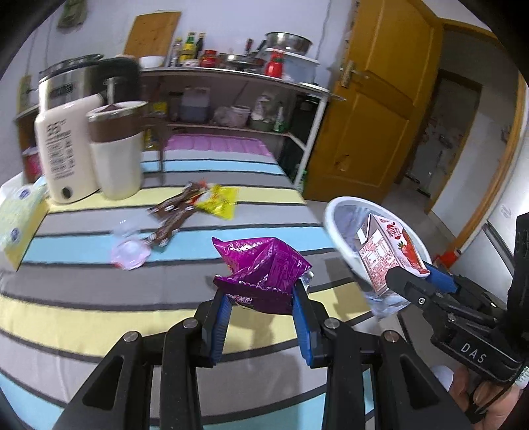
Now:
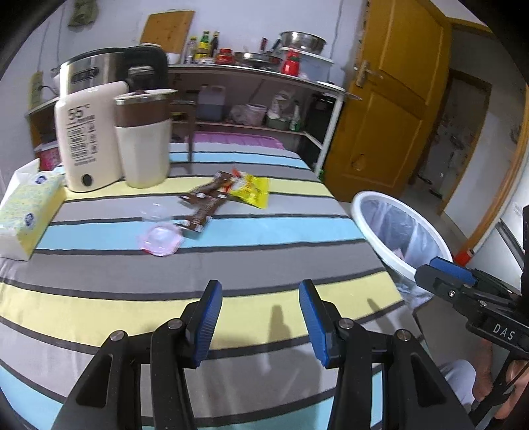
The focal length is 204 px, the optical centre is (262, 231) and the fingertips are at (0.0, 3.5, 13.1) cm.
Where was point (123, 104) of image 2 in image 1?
[95, 121]
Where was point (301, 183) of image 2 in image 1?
[273, 190]
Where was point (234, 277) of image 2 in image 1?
[196, 290]
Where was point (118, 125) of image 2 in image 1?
[92, 140]
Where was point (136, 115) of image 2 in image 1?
[107, 131]
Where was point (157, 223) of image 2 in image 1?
[127, 237]
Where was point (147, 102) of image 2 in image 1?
[117, 118]
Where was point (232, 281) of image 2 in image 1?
[194, 294]
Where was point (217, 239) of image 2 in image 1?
[181, 253]
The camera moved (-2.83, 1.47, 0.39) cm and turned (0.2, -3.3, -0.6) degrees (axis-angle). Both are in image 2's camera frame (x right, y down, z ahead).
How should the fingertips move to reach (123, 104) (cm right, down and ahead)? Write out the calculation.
Match in image 1: (95, 121)
Lens distortion: large, but it has little effect on this depth
Without the rotation = (95, 121) rotated by (-0.2, 3.3, 0.6) degrees = (115, 125)
Shift in y = 125 - 104 = 21 px
Pixels from centre = 125 - 231 = -106 px
Depth = (focal length * move down - pixels from centre * move ahead) / shift = (204 * 1.47 - (-106) * 0.39) / 21 = (299.88 - (-41.34)) / 21 = 341.22 / 21 = 16.2 cm
Right of the camera ~ -16.3 cm
Down from the camera ~ -14.9 cm
Offset = (right, down, depth) - fingertips = (-16.3, -14.9, 16.2) - (0.0, 3.5, 13.1) = (-16.3, -18.4, 3.1) cm
Would the fingertips close on that exact spot? no
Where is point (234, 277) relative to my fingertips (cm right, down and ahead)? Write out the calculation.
Match in image 1: (196, 290)
Lens distortion: too large to triangulate
Depth by eye ~ 18.1 cm
Right of the camera = (x - centre x) * depth / focal length = (234 - 262) * 18.1 / 204 = -2.5 cm
Down from the camera = (y - centre y) * depth / focal length = (277 - 231) * 18.1 / 204 = 4.1 cm
Offset = (right, down, depth) - fingertips = (-2.5, 4.1, 18.1) - (0.0, 3.5, 13.1) = (-2.5, 0.6, 5.0) cm
Would the fingertips close on that exact spot? no
